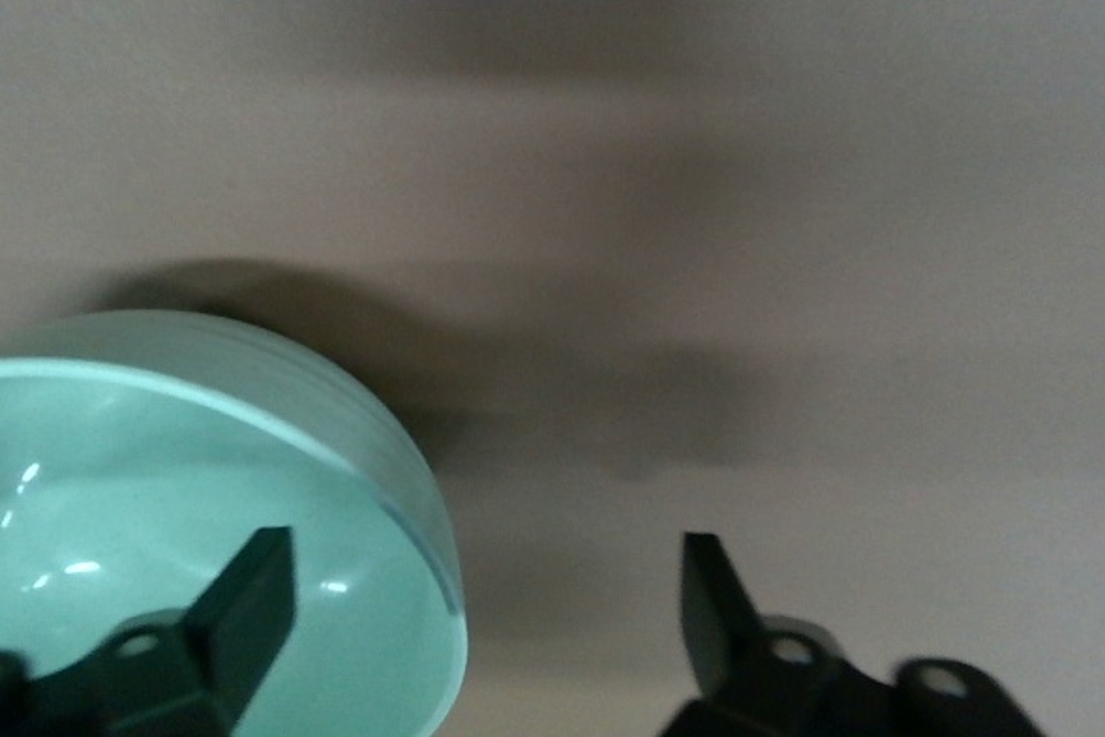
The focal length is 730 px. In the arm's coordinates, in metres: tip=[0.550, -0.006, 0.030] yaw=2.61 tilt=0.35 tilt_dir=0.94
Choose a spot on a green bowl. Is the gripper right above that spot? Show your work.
Green bowl: at (121, 447)
Where the gripper would land: (504, 451)
Gap right in the image ~ -0.094 m
Gap up in the image ~ 0.012 m
Image right, in the arm's axes = (cos(yaw), sin(yaw)) = (cos(2.61), sin(2.61)) = (-0.862, 0.507)
Image up, in the arm's axes = (-sin(yaw), cos(yaw)) = (-0.507, -0.862)
Move = gap right * image right + gap up * image up = -0.094 * (-0.862, 0.507) + 0.012 * (-0.507, -0.862) = (0.075, -0.058) m
Goal = tip + move = (0.550, -0.006) + (0.075, -0.058) = (0.625, -0.064) m
Length of the move = sqrt(0.075**2 + (-0.058)**2) = 0.095 m
Lined up (within 0.02 m)? 0.095 >= 0.02, so no
